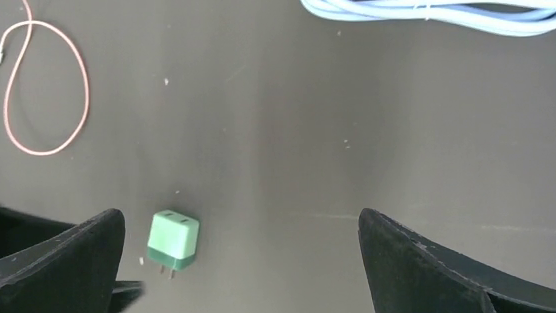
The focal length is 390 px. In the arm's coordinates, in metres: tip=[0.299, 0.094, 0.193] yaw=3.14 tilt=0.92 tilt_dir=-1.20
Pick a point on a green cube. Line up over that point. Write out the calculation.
Green cube: at (172, 244)
Going straight down, the gripper lands at: (342, 182)
Gap right in the picture ≈ -0.149 m
Gap up in the picture ≈ -0.061 m
Picture right, in the arm's axes = (cos(yaw), sin(yaw)) = (cos(3.14), sin(3.14)) = (-1.000, 0.002)
Picture up, in the arm's axes = (-sin(yaw), cos(yaw)) = (-0.002, -1.000)
Move = gap right × picture right + gap up × picture up = -0.149 × (-1.000, 0.002) + (-0.061) × (-0.002, -1.000) = (0.149, 0.061) m
New position = tip + move = (0.299, 0.094) + (0.149, 0.061) = (0.448, 0.155) m
Length of the move = √(0.149² + 0.061²) = 0.161 m
Lined up before the move (within 0.02 m)? 0.161 ≥ 0.02, so no
